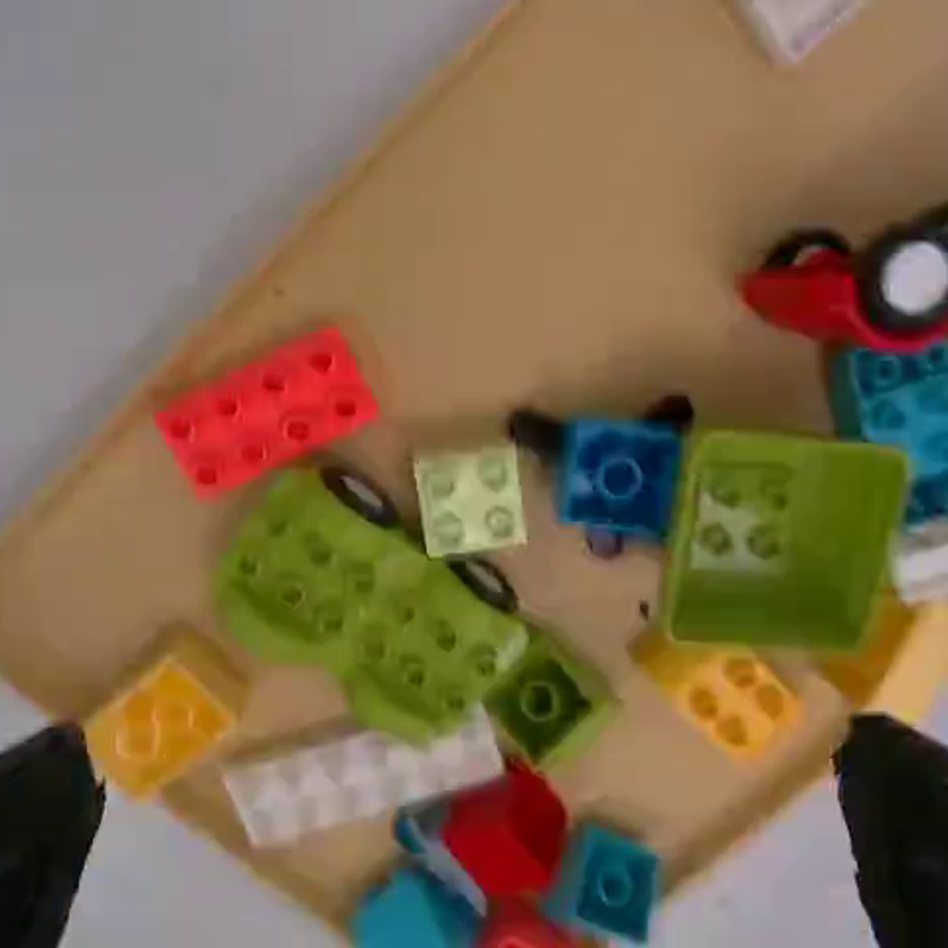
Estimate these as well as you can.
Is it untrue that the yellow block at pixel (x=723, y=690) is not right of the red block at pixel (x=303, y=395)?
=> Yes
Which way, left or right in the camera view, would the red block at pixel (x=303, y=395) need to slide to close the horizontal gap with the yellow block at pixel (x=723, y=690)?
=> Right
